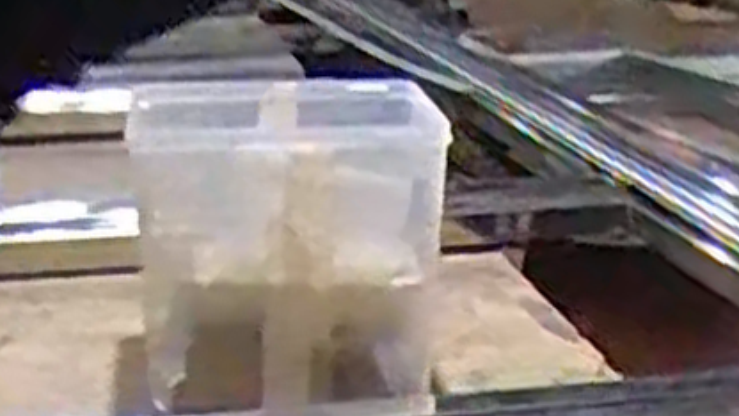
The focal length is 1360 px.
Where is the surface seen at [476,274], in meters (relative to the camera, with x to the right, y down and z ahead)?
(0.074, 0.046, 0.939)

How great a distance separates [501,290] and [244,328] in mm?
276

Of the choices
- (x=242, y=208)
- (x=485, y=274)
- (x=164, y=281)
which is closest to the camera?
(x=242, y=208)

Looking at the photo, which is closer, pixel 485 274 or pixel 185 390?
pixel 185 390

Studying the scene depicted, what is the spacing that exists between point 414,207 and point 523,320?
9.62 inches

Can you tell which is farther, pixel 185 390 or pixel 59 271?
pixel 59 271

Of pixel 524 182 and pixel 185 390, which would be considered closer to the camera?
pixel 185 390

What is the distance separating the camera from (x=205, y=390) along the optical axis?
27.48 inches

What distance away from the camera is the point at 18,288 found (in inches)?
32.85

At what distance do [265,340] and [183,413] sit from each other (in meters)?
0.060

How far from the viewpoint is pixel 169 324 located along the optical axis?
2.421 ft

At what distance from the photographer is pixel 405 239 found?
711 millimetres

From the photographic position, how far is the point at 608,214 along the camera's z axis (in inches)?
41.67

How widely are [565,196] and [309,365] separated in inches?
14.54

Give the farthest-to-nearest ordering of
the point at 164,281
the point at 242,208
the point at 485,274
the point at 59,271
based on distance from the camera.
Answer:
the point at 485,274
the point at 59,271
the point at 164,281
the point at 242,208

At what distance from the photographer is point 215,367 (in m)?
0.700

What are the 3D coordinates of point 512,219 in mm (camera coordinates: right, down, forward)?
(103, 8, 988)

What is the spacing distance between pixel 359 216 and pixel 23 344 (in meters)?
0.234

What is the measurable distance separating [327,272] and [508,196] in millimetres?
318

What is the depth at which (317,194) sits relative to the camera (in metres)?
0.681

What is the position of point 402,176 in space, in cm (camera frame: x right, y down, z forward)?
(1.7, -1.6, 70.4)

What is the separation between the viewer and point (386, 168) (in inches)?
27.53

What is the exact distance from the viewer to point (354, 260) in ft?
2.285
